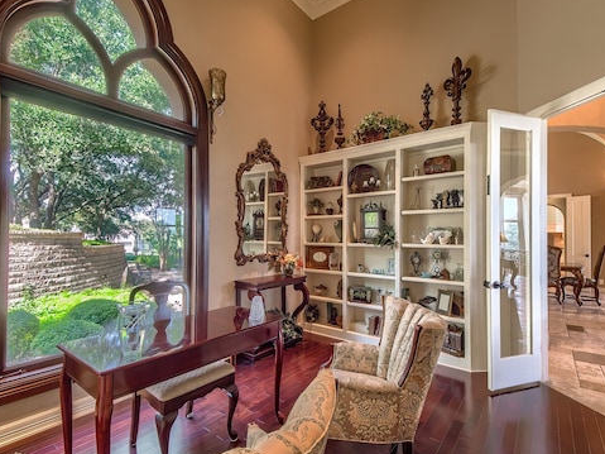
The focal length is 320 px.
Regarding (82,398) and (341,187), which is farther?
(341,187)

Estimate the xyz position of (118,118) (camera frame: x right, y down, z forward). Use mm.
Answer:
(-1572, -929, 2684)

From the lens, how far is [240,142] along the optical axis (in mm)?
3690

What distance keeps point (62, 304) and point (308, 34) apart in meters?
4.66

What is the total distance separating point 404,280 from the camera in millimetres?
3740

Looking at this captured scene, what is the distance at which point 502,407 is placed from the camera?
103 inches

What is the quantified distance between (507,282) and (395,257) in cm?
111

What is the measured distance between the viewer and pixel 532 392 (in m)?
2.89

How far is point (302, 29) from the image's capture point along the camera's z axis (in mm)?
4688

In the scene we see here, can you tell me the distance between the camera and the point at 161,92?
3067 mm

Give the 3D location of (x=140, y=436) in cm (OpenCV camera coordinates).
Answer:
(-110, 142, 219)

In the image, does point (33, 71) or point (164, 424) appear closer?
point (164, 424)

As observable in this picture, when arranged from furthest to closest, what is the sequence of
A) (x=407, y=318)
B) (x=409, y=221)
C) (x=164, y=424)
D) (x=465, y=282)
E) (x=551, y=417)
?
1. (x=409, y=221)
2. (x=465, y=282)
3. (x=551, y=417)
4. (x=407, y=318)
5. (x=164, y=424)

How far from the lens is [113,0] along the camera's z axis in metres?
2.72

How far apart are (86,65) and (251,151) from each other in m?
1.76

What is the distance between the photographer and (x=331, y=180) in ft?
14.6

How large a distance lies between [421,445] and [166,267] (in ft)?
8.30

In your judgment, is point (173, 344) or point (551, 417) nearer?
point (173, 344)

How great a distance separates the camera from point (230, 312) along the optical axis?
2.53m

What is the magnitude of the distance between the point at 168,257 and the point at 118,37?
2.00 meters

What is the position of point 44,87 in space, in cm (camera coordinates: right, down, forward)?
(-179, -97, 218)

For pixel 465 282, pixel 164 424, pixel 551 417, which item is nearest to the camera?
pixel 164 424

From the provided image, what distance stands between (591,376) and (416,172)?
2.64 metres
